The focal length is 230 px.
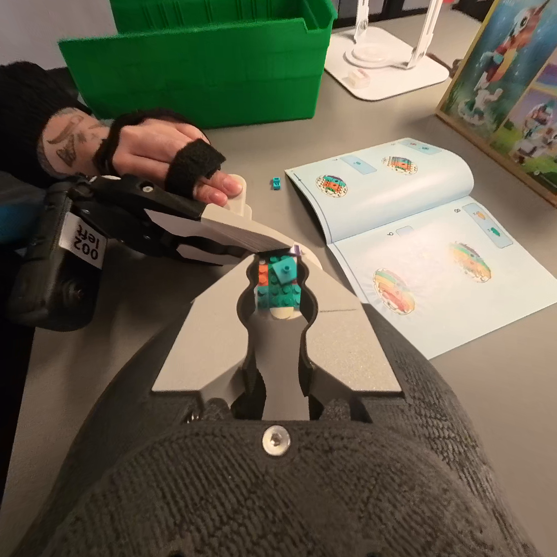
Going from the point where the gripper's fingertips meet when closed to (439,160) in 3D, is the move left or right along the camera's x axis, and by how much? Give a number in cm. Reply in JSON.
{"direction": "right", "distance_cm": 17.3}

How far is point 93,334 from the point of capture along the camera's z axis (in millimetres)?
200

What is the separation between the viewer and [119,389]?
0.211 ft

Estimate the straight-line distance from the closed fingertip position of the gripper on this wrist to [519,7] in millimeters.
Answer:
339

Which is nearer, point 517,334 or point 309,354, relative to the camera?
point 309,354

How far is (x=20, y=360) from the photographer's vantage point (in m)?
0.201

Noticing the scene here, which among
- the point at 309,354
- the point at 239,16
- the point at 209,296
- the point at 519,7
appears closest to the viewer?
the point at 309,354

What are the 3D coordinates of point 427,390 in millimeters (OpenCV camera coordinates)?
(40, 30, 64)

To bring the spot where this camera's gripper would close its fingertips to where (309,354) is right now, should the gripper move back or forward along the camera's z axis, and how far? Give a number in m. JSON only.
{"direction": "back", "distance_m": 0.079}

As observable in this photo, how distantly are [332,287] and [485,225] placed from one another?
0.766ft

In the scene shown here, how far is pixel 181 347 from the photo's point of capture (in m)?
0.076

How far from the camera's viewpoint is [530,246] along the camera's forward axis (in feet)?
0.740

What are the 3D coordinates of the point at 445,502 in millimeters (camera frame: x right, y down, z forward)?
(30, 40, 42)

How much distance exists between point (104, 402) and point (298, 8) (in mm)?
549

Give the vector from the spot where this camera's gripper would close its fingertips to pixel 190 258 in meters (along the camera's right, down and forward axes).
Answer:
(-0.079, -0.005, 0.057)

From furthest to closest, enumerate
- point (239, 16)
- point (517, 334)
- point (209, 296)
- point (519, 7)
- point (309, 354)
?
point (239, 16), point (519, 7), point (517, 334), point (209, 296), point (309, 354)

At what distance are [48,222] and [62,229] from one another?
0.012 metres

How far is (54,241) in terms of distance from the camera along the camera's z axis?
159 mm

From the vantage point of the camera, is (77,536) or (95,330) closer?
(77,536)

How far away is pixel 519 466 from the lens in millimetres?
151

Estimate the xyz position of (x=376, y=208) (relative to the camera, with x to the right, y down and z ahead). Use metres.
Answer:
(0.098, -0.070, 0.234)

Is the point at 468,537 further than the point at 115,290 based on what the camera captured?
No

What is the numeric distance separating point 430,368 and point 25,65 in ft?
1.337

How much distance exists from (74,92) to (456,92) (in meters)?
2.391

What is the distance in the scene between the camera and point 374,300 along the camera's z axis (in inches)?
8.04

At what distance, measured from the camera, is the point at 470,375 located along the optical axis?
0.579ft

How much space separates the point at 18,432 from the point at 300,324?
0.220m
